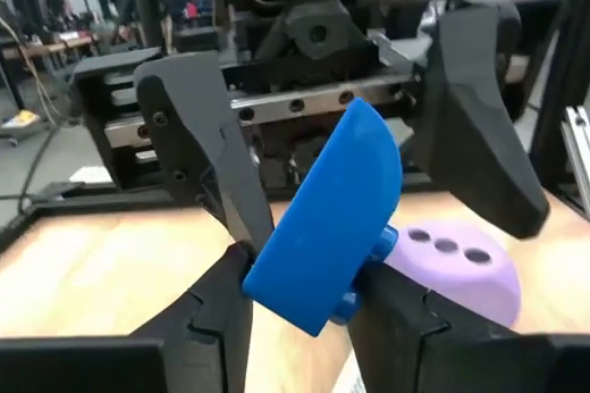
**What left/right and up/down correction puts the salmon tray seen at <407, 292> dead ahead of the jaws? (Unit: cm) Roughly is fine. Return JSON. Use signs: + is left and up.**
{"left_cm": null, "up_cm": null}

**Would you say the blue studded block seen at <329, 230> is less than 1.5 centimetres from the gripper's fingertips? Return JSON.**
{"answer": false}

